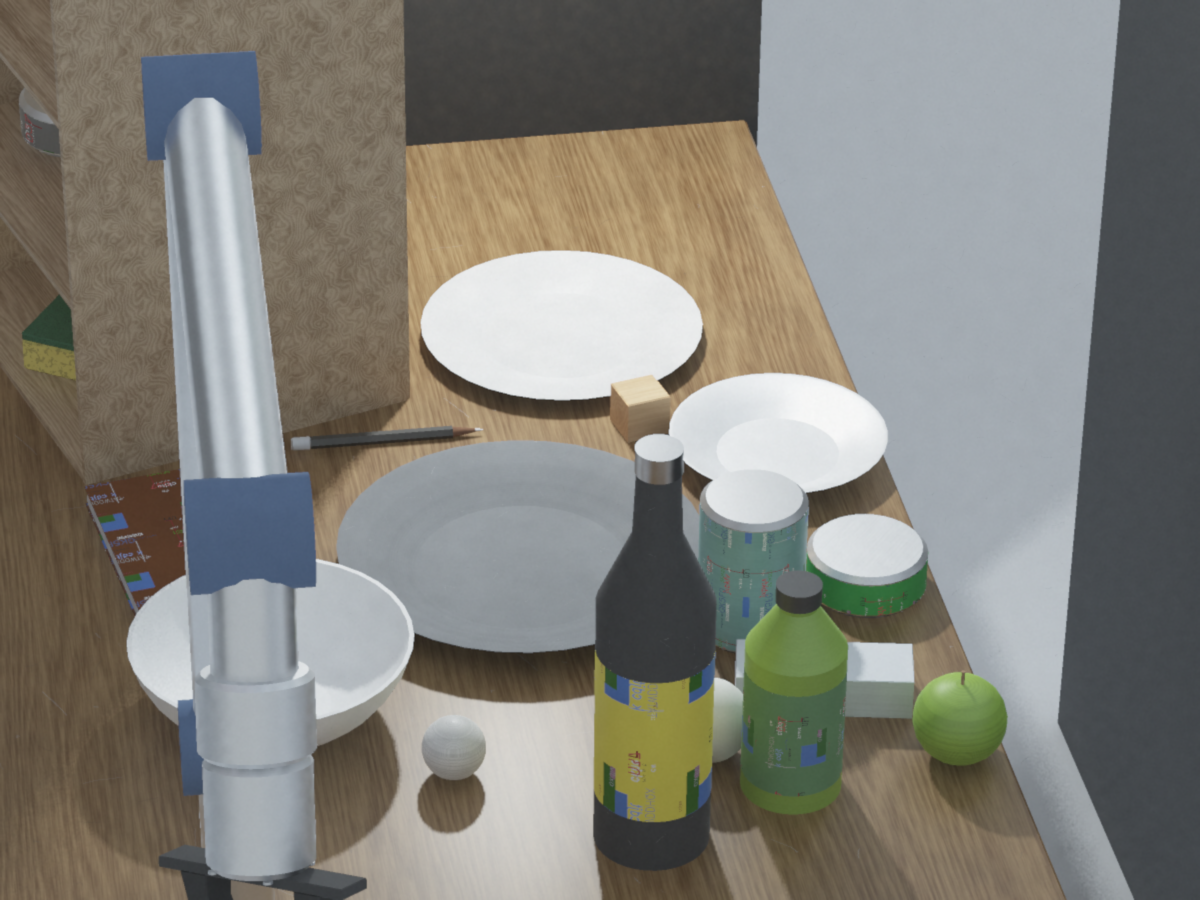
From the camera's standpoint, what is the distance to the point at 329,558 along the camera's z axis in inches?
119.30

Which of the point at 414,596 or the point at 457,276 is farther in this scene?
the point at 457,276

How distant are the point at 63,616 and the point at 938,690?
0.62 m

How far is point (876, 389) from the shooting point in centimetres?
448.8

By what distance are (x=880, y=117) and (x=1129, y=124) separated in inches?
54.87

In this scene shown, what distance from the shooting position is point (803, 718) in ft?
9.02

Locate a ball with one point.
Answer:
[453,747]

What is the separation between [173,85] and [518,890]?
0.67 m

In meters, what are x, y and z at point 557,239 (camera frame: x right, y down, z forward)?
(-0.034, -0.168, 3.401)

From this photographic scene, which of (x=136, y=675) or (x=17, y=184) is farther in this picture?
(x=17, y=184)

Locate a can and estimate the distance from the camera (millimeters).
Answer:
(868, 565), 2969 millimeters

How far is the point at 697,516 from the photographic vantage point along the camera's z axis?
119.52 inches

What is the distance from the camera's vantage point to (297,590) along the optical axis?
2.93 m

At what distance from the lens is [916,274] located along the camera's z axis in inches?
184.40

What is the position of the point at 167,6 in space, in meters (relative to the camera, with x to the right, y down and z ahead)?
(-0.297, -0.304, 2.930)

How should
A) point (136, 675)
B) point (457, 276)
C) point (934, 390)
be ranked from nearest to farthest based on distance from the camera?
point (136, 675)
point (457, 276)
point (934, 390)

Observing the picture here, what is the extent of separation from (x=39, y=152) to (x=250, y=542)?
1192mm

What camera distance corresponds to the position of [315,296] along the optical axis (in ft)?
10.22

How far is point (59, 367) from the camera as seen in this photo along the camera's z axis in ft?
10.53
